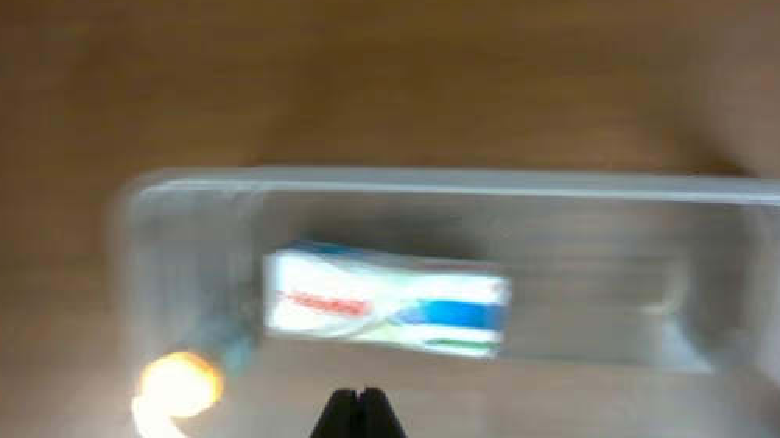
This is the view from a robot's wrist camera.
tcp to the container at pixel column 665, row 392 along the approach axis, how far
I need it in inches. ~6.0 in
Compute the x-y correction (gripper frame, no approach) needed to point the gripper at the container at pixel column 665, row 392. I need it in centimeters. right by 17.6 cm, down by 13.8 cm
